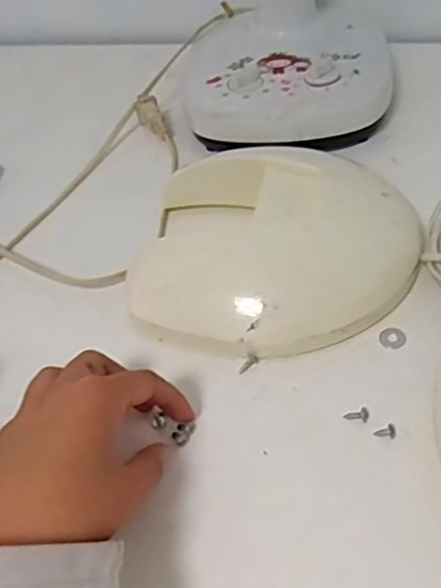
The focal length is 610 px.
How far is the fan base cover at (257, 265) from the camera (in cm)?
40.3
